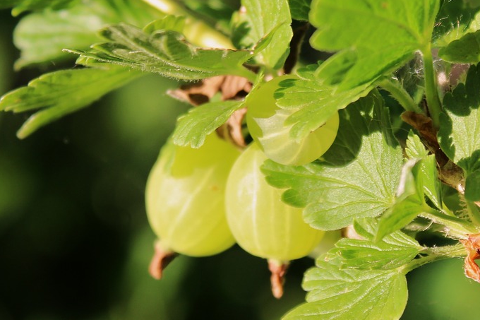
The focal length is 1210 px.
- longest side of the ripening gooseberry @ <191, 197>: 2.2 cm
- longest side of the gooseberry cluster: 3.9 cm
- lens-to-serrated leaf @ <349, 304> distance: 19.0 cm
